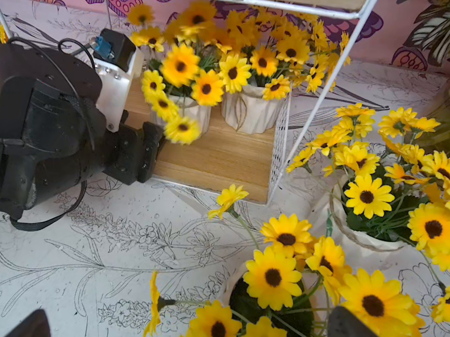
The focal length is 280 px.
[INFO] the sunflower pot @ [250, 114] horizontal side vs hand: Right.
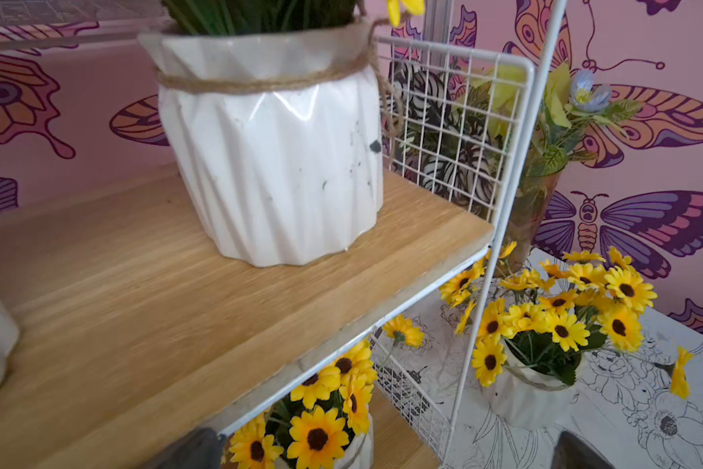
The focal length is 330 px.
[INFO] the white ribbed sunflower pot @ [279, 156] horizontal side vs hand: Left.
